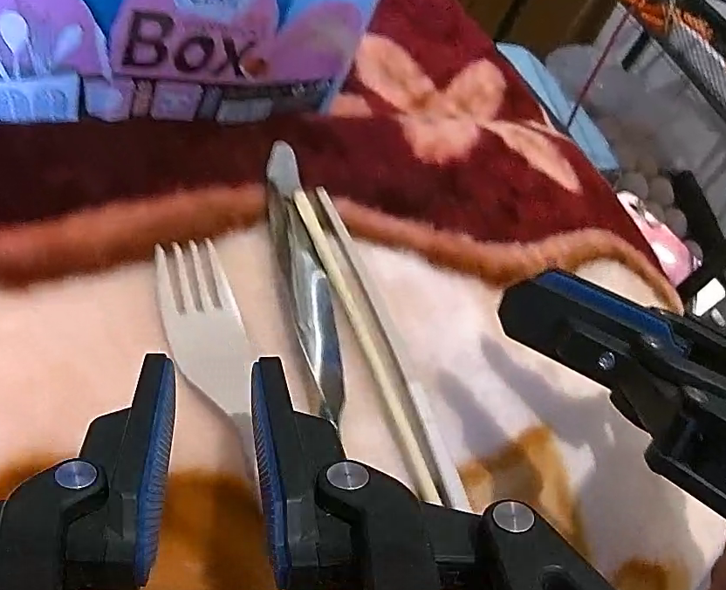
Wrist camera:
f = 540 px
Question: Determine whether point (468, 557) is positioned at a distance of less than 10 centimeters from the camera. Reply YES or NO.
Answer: YES.

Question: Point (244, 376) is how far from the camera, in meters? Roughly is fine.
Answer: Around 0.16 meters.

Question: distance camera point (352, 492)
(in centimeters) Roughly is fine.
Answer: Around 8 centimeters.

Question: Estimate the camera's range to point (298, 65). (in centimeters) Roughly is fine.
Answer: Around 22 centimeters.

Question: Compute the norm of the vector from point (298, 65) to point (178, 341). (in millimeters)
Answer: Around 130 millimeters.

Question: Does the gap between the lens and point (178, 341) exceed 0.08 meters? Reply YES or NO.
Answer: YES.

